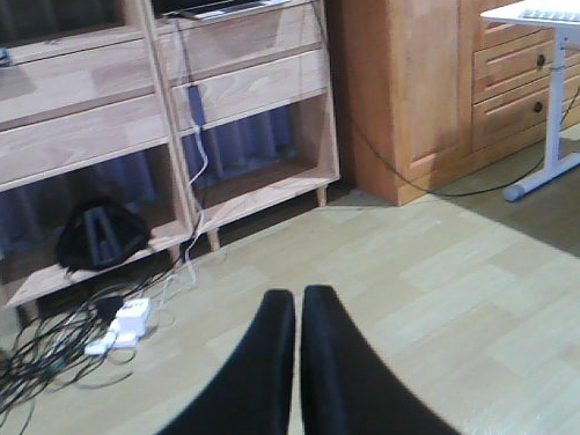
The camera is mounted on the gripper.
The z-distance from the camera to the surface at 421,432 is 7 centimetres.
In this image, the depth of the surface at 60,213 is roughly 199 centimetres.
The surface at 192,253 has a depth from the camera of 199 centimetres.
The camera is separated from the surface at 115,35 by 153 centimetres.
